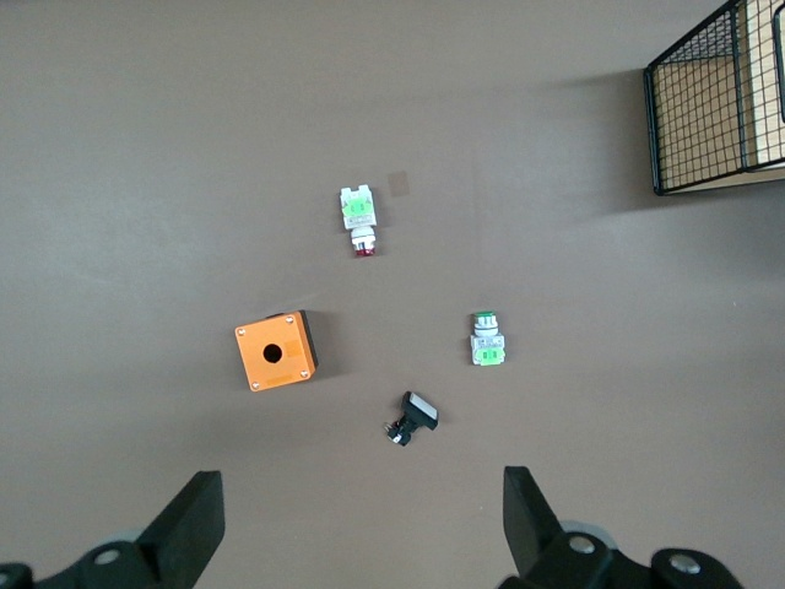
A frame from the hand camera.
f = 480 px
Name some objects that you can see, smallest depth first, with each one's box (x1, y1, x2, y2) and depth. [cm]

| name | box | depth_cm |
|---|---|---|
| black wire basket | [644, 0, 785, 195] | 49.8 |
| orange box | [236, 310, 318, 391] | 55.2 |

